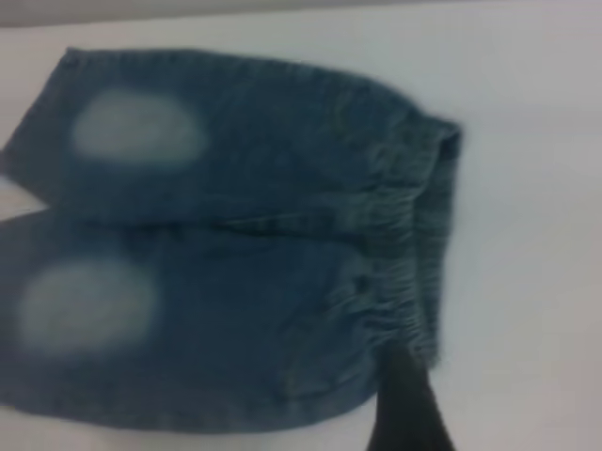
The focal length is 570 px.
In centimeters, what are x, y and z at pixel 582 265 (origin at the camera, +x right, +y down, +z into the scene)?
(22.0, 2.7, 44.3)

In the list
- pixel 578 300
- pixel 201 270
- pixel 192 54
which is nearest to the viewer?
pixel 578 300

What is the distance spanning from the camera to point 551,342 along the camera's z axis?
0.43 metres

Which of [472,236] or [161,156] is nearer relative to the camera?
[472,236]

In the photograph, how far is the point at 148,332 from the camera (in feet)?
1.73

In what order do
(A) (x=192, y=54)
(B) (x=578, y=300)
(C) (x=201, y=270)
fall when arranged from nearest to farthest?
(B) (x=578, y=300) → (C) (x=201, y=270) → (A) (x=192, y=54)

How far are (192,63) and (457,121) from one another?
30.9 cm

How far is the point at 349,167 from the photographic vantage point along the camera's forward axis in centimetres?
51.9

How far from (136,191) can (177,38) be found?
21.9 cm

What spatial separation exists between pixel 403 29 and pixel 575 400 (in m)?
0.39

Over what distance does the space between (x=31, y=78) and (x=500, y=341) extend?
648 millimetres

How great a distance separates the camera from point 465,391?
1.416ft

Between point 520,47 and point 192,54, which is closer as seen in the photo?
point 520,47

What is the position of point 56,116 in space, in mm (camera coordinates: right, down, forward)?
(-287, -138, 693)

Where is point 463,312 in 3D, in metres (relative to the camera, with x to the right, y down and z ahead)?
(0.132, 0.065, 0.455)

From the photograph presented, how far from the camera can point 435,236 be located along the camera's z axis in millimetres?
485

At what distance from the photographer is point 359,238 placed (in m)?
0.49

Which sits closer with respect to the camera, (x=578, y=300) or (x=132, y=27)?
(x=578, y=300)

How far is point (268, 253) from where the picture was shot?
51.5 cm

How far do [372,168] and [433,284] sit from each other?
11.7 centimetres

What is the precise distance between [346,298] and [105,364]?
0.752 feet

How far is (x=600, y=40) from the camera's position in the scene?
20.54 inches

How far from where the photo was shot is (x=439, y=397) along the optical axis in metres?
0.43
